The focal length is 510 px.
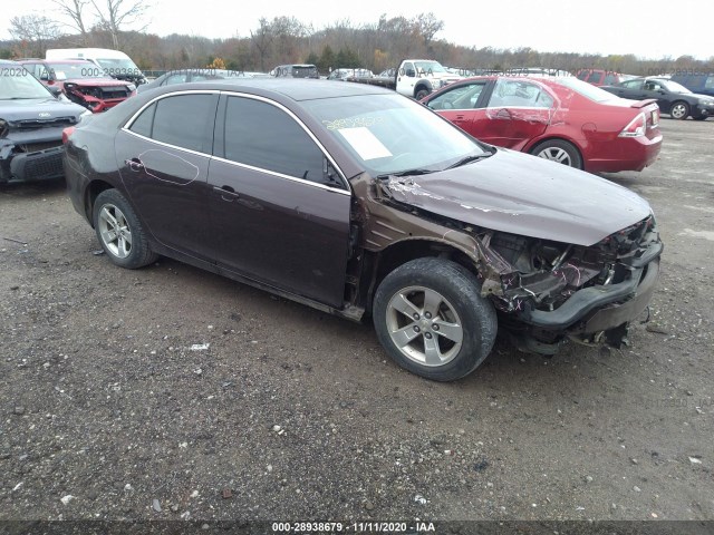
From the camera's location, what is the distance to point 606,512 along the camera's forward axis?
2.27 m

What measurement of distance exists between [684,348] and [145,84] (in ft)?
53.2

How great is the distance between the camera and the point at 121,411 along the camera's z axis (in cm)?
282

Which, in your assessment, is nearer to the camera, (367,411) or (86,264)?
(367,411)

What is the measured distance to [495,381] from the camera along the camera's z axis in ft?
10.4

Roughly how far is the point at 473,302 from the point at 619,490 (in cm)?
111

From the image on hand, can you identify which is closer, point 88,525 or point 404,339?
point 88,525

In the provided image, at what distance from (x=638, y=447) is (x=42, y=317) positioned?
3996mm

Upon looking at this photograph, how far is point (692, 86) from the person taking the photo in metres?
22.8

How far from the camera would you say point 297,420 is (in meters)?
2.78

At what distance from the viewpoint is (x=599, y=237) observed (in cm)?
267

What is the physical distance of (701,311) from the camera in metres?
3.97

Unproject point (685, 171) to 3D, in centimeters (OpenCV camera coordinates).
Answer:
(590, -173, 916)

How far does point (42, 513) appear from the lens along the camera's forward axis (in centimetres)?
221

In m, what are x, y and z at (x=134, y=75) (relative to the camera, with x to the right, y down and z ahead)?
(-8.09, -6.99, 18.55)

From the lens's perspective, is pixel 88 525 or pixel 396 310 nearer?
pixel 88 525

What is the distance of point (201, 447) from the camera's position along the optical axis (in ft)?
8.48

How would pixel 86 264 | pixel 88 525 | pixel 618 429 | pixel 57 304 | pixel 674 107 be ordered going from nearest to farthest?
pixel 88 525 → pixel 618 429 → pixel 57 304 → pixel 86 264 → pixel 674 107

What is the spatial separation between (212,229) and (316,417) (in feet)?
5.43

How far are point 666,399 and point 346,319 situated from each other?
6.69 feet

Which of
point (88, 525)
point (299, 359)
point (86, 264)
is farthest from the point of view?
point (86, 264)

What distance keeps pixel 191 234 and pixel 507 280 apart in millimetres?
2392

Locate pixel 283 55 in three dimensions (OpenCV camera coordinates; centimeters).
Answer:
(-549, -1597, 3838)
